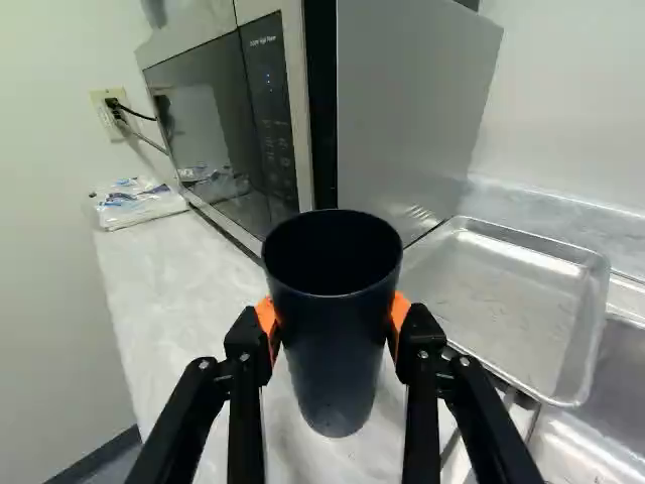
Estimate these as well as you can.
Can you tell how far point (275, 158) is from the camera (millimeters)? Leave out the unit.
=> 233
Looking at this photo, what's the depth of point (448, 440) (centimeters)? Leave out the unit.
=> 19.8
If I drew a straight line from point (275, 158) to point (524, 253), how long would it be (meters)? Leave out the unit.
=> 0.449
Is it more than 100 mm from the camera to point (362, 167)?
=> yes
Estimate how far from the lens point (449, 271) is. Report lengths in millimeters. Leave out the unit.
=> 388
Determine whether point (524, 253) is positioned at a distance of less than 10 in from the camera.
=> no
